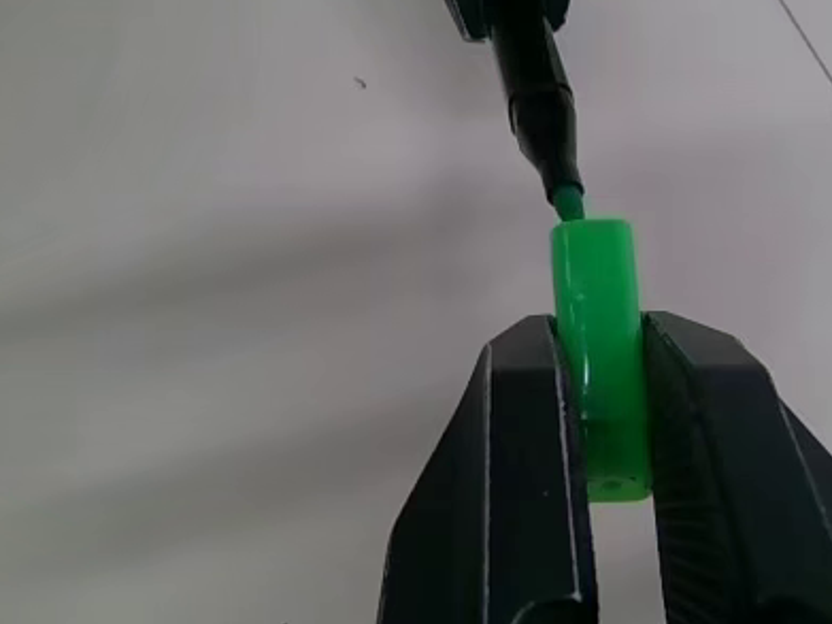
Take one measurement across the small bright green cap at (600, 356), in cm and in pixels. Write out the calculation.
Actual span: about 3.4 cm
Edges: (592, 217), (610, 502)
Apparent span = sqrt((610 - 592)^2 + (502 - 217)^2) = 286 px
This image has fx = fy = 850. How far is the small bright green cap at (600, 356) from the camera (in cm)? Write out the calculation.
Distance from the camera = focal length * actual span / apparent span = 850 * 3.4 / 286 = 10.1 cm
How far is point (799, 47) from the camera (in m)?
0.268
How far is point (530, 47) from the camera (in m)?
0.133
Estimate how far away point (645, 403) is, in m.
0.091
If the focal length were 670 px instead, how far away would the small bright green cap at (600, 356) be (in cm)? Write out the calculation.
Distance from the camera = focal length * actual span / apparent span = 670 * 3.4 / 286 = 8.0 cm
